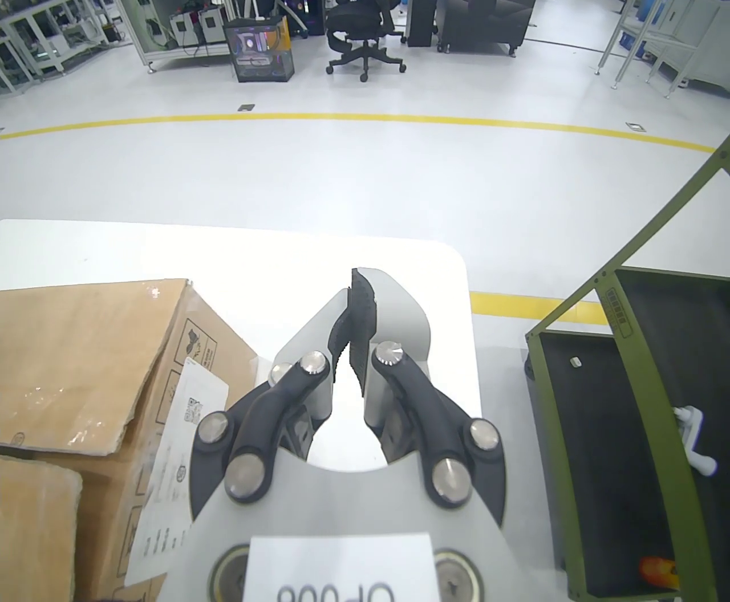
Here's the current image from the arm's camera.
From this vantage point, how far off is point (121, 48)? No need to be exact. 3.3 meters.
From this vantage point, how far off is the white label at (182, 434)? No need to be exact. 0.2 meters.
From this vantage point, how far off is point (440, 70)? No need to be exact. 2.3 meters.
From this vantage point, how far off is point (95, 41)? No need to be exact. 3.2 meters.
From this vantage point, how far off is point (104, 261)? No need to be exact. 0.4 meters.
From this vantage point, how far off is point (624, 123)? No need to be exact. 1.8 meters.
